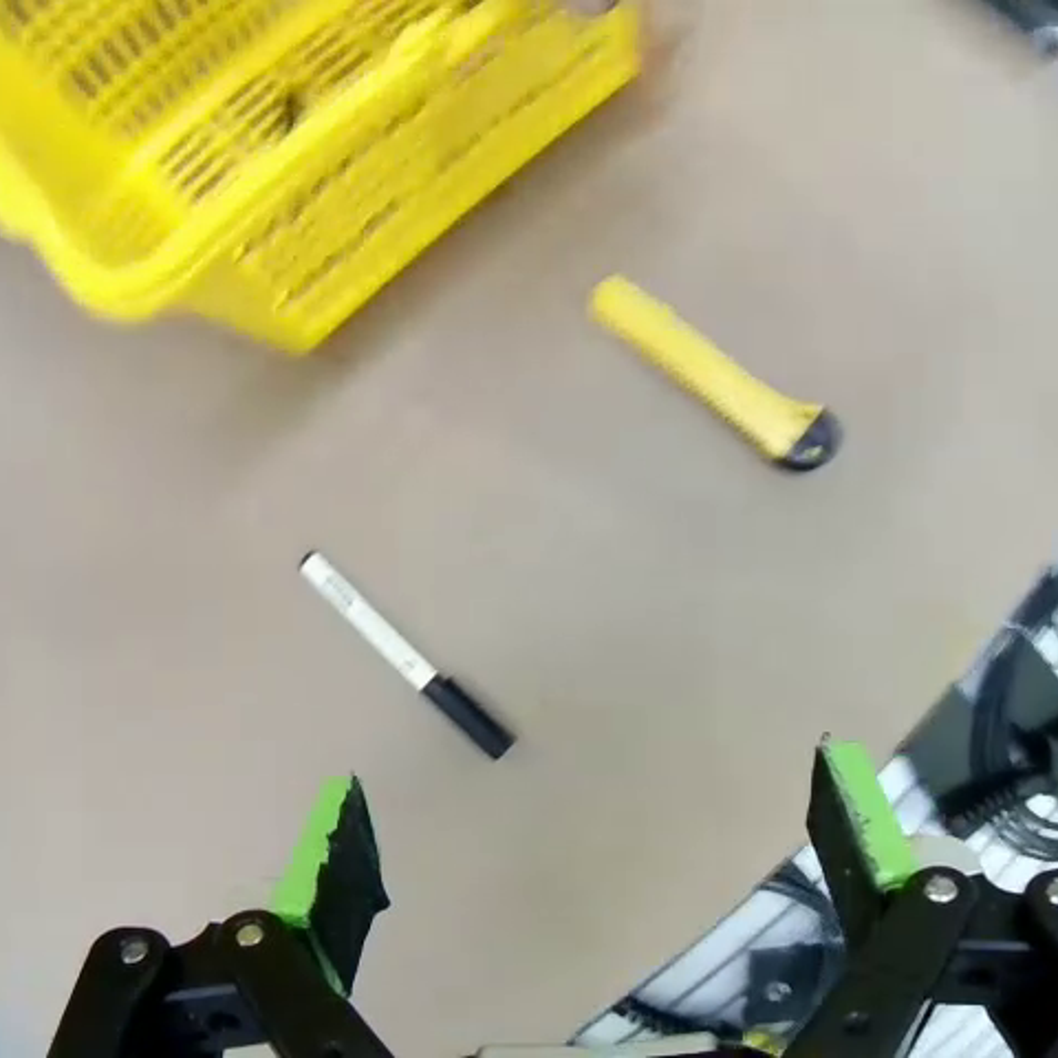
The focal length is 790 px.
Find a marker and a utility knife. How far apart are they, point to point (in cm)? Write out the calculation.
Marker: pixel (404, 657), depth: about 38.3 cm
Utility knife: pixel (710, 371), depth: about 38.6 cm
Offset in the image plane: about 20.9 cm
Depth offset = 38.6 - 38.3 = 0.3 cm
Straight-line distance = sqrt(offset in the image plane^2 + depth offset^2) = sqrt(20.9^2 + 0.3^2) = 20.9 cm
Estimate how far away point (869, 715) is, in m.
0.388
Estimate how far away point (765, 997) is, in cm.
51.1
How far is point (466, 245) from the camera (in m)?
0.401
